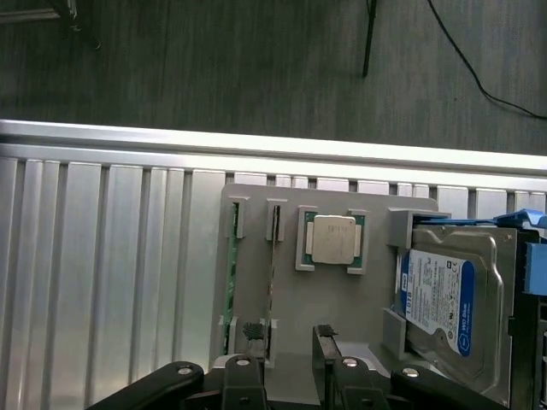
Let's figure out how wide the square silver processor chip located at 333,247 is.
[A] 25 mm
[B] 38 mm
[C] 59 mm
[B]
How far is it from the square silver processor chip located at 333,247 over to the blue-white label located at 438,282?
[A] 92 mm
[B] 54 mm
[A]
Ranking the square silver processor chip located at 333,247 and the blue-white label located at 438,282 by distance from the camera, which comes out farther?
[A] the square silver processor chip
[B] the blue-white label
[A]
